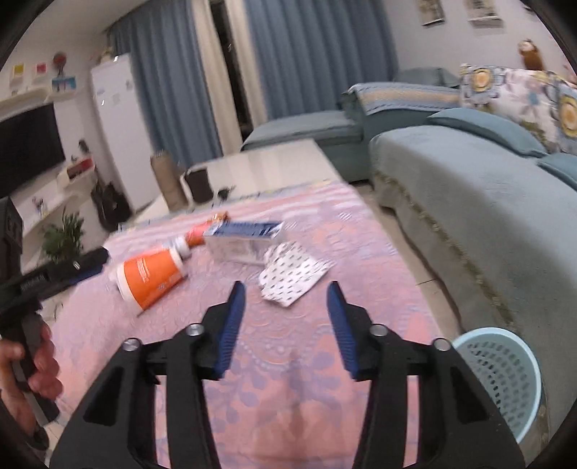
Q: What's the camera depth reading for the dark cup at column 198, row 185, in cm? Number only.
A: 58.5
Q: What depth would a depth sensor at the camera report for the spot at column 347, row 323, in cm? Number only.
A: 8.3
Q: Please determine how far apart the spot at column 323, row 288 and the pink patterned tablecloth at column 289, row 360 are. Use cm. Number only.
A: 10.0
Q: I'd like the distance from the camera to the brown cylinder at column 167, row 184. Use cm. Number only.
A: 56.1
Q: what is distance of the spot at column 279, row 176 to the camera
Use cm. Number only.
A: 66.0
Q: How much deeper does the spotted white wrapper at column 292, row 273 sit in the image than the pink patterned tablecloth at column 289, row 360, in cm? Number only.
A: 8.8
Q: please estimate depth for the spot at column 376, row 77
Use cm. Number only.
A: 176.5
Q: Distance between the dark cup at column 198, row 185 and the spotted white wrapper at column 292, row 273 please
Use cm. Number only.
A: 44.1
